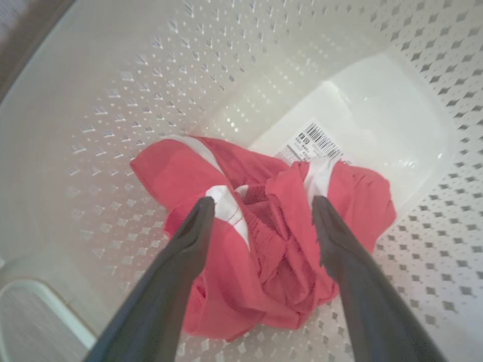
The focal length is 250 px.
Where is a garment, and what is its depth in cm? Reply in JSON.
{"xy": [262, 255], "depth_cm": 17.9}
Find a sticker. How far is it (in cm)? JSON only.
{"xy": [311, 145], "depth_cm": 24.6}
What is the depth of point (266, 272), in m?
0.18
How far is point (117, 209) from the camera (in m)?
0.18
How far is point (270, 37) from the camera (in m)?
0.19
